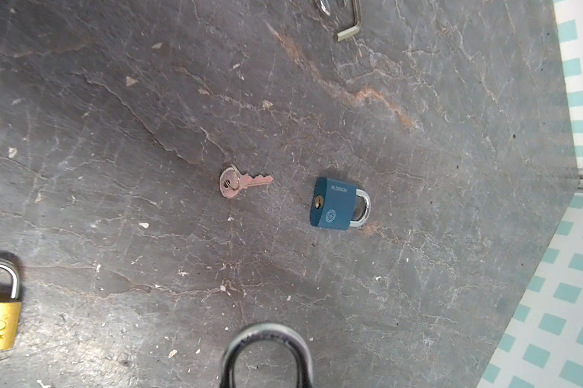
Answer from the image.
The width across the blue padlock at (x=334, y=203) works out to 35mm.
